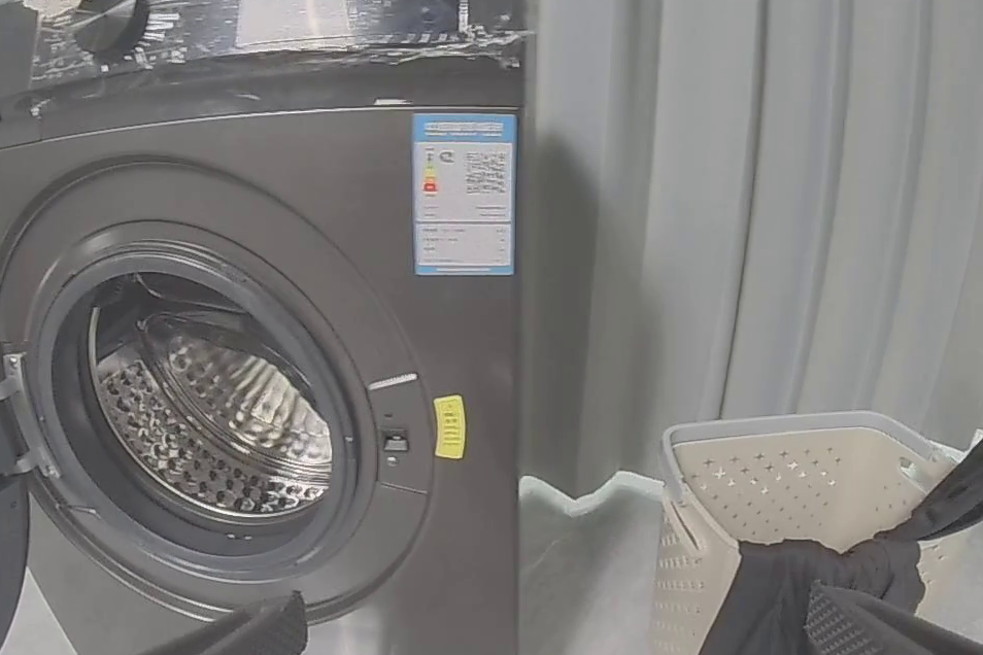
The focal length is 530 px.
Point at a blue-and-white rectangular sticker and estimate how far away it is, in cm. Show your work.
Location: (467, 152)
Edges: (461, 274), (465, 112)
Size in the image = sqrt((465 - 461)^2 + (274 - 112)^2) = 162 px
True size ≈ 11.0 cm
Distance from the camera = focal length * true size / size in the image = 530 * 11.0 / 162 = 36.0 cm
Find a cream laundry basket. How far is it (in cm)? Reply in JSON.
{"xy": [797, 477], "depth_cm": 73.9}
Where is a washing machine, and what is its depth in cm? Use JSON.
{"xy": [206, 362], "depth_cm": 66.1}
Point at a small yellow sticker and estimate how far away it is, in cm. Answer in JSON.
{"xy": [446, 406], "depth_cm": 40.4}
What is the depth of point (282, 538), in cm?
46.5
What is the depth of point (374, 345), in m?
0.392
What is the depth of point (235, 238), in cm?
36.1
